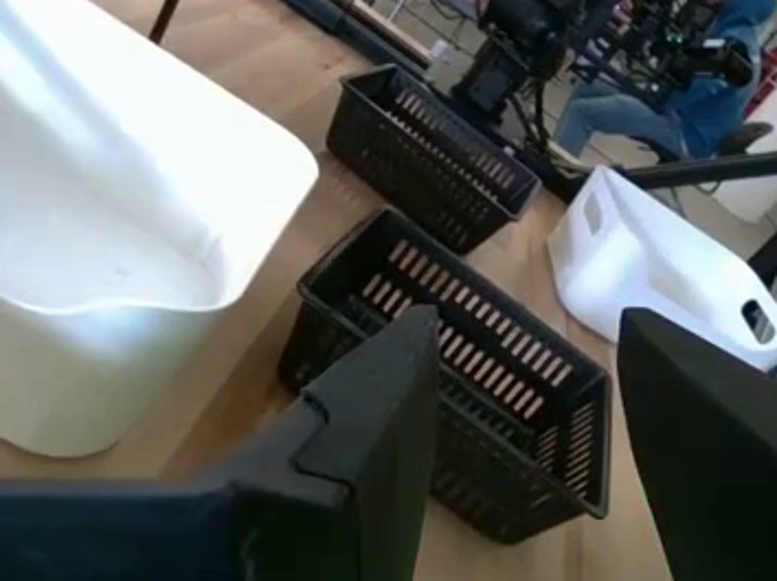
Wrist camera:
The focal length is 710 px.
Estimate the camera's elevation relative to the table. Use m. 0.214 meters
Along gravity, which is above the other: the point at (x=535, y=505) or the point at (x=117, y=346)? the point at (x=117, y=346)
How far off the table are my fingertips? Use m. 0.167 meters
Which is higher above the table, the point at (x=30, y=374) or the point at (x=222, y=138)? the point at (x=222, y=138)
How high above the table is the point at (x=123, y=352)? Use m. 0.057 meters
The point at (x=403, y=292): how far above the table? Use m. 0.021 meters
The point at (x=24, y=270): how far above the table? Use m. 0.000 meters
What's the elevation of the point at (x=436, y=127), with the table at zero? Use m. 0.035 meters
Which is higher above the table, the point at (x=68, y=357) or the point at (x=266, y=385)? the point at (x=68, y=357)
